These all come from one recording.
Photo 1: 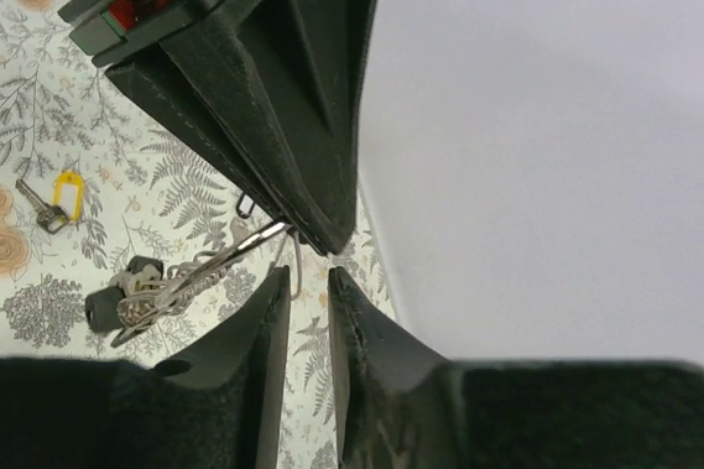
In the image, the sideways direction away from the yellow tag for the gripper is right.
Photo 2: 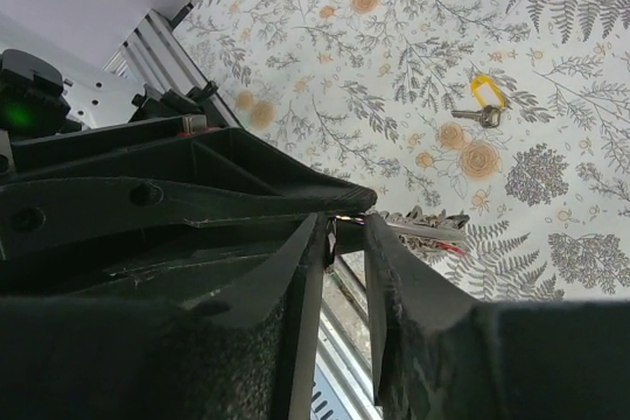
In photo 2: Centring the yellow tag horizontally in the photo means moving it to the left.
